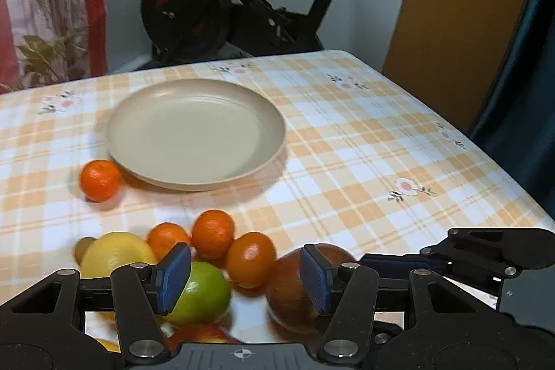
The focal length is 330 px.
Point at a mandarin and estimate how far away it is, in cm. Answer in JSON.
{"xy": [250, 259], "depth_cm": 22.9}
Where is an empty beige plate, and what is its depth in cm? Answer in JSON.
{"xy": [196, 133], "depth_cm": 37.1}
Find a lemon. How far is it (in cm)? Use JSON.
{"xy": [118, 254], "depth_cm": 19.8}
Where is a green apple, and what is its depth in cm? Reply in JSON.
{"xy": [204, 291], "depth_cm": 19.9}
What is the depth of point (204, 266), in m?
0.21
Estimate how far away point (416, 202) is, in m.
0.33
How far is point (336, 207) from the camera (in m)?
0.31
